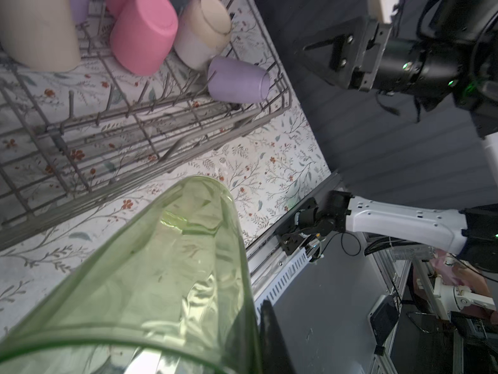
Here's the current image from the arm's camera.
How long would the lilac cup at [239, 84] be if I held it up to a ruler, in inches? 5 in
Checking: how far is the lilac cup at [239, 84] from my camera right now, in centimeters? 39 cm
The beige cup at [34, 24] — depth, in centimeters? 24 cm
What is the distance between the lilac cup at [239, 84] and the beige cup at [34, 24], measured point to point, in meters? 0.27 m
